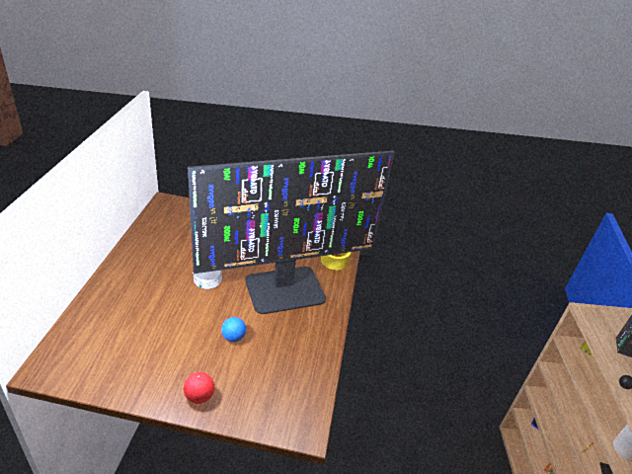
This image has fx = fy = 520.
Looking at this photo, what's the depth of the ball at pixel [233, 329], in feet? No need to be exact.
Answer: Roughly 4ft.
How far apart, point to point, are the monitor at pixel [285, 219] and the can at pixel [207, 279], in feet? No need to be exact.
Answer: Roughly 1ft.
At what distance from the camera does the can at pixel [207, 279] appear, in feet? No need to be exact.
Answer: The can at pixel [207, 279] sits about 5ft away.
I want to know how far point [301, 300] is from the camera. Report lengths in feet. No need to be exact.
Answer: Looks like 5ft.
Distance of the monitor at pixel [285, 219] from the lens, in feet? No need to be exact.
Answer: The monitor at pixel [285, 219] sits about 5ft away.
